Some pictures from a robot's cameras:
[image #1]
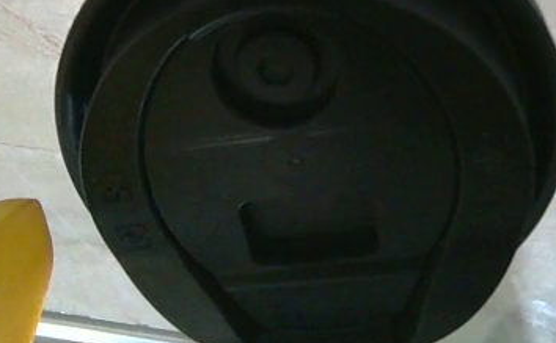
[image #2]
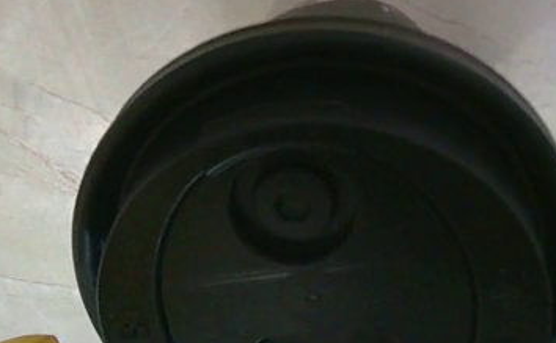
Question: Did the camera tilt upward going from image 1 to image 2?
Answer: yes

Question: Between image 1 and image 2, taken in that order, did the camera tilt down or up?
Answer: up

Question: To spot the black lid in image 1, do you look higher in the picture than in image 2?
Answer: yes

